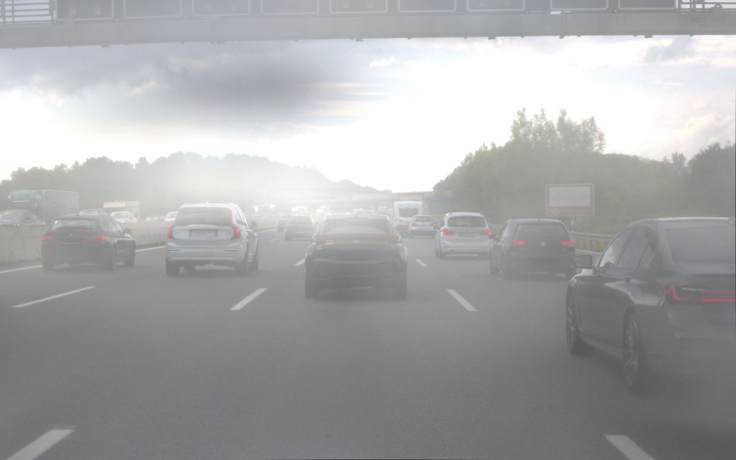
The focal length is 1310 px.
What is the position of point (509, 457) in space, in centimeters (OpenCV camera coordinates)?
(93, 149, 846)

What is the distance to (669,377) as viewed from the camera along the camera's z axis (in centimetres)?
945

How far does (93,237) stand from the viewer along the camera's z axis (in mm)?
32040

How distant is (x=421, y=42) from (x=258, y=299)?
11.9 metres

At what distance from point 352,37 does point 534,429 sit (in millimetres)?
24640

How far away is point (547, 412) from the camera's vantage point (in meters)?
10.6

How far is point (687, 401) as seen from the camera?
928cm

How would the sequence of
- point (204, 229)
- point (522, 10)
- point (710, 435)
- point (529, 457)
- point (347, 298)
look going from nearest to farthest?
point (529, 457), point (710, 435), point (347, 298), point (204, 229), point (522, 10)

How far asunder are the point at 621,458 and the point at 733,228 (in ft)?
6.21

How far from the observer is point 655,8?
33455 mm

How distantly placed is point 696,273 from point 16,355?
7964 mm

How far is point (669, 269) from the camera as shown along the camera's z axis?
31.0ft

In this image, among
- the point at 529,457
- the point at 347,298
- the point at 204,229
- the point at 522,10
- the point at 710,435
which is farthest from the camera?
the point at 522,10

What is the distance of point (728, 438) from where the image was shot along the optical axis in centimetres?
925

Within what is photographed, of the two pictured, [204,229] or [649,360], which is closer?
[649,360]

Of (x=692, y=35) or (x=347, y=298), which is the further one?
(x=692, y=35)

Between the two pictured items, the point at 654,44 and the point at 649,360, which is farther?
the point at 654,44

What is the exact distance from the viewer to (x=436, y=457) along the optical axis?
28.2ft

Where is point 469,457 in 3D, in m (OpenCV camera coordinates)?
(0.66, 1.48, 8.41)

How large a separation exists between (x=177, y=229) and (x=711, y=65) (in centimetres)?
1450

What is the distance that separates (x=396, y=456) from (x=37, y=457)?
2.27m

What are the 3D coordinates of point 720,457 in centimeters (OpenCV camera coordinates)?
(247, 160, 912)

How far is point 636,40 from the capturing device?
3347 cm
